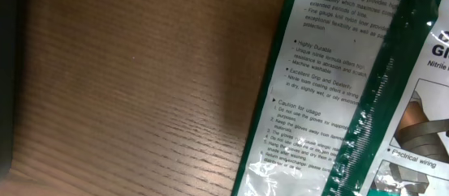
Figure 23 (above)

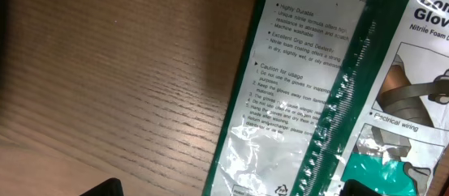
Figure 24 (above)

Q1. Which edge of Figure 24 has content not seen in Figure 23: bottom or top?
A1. bottom

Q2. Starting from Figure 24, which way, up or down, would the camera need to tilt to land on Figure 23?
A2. up

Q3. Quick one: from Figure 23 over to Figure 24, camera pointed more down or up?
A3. down

